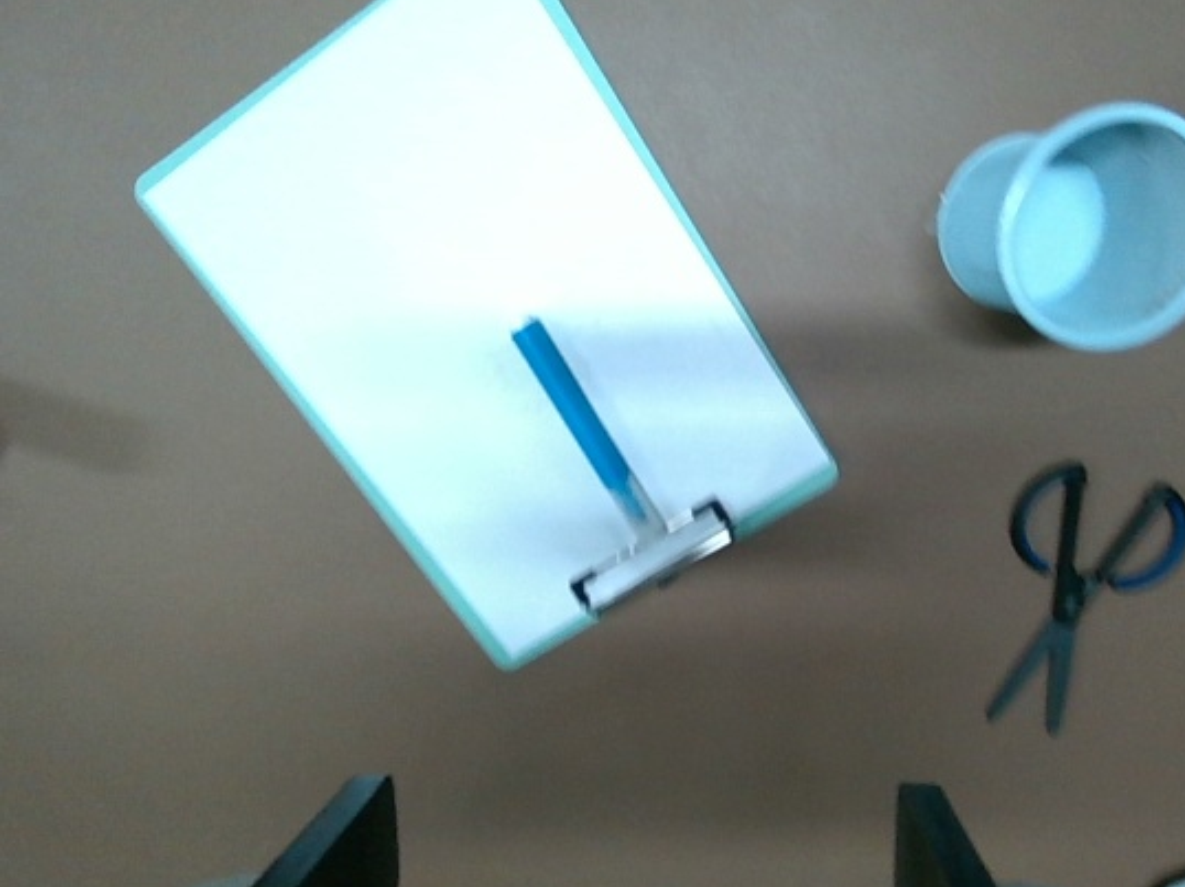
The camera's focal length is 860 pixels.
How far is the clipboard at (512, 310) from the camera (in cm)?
44.7
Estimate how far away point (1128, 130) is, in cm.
33.8
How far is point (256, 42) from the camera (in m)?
0.393
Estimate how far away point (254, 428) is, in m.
0.447
